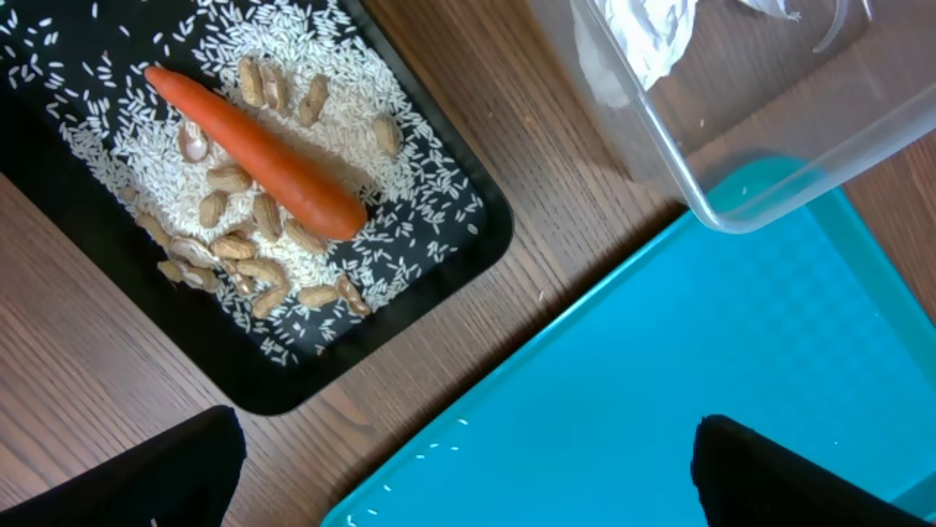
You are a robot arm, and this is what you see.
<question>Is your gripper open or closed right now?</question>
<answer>Your gripper is open, with a wide gap between its two fingers.</answer>
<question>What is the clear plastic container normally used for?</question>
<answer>Storing or holding things</answer>
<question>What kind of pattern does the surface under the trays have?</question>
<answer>Brown wood grain</answer>
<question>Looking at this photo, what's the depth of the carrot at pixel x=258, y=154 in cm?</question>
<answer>Somewhere near 24.5 cm.</answer>
